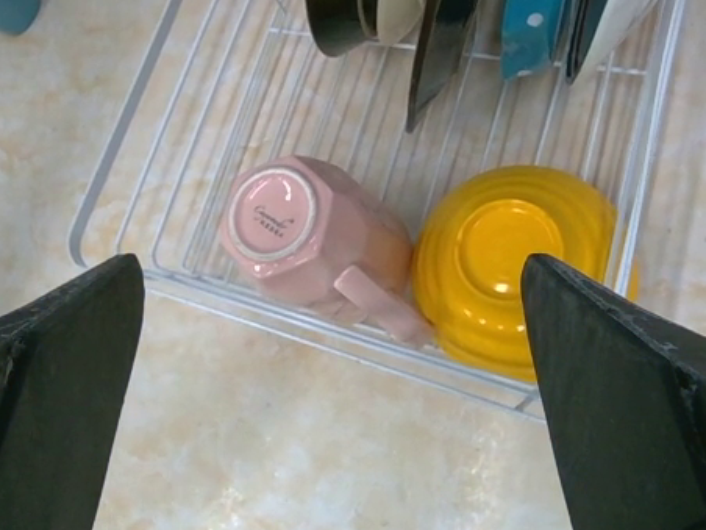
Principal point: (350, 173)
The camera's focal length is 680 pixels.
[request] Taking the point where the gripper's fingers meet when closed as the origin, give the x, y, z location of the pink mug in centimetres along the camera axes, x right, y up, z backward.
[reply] (-1.3, -1.0, -17.3)
